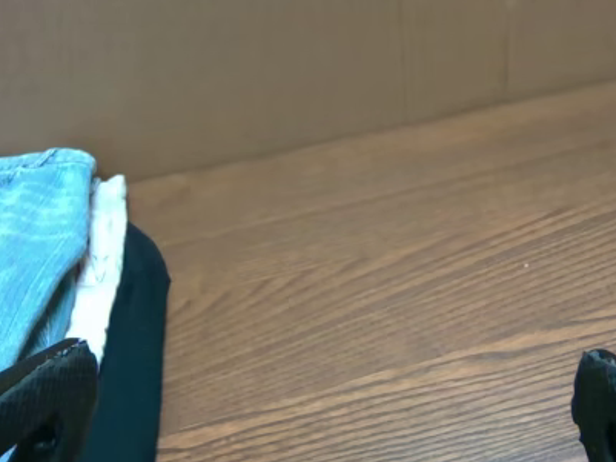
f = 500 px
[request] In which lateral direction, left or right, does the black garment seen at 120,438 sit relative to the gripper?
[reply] left
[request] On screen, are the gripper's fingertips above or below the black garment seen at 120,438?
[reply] above
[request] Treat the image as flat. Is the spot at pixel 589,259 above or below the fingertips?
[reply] above
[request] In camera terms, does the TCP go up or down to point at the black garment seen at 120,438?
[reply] down
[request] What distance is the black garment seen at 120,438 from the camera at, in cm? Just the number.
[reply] 28.5
